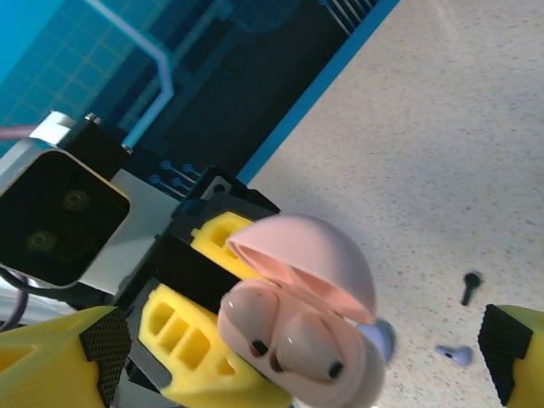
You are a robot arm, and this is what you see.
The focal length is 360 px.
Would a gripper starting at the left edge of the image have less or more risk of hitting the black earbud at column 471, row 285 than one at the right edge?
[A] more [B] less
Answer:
B
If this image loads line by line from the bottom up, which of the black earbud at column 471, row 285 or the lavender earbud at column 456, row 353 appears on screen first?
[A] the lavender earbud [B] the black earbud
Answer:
A
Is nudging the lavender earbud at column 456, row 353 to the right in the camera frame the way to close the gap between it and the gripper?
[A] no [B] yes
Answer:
A
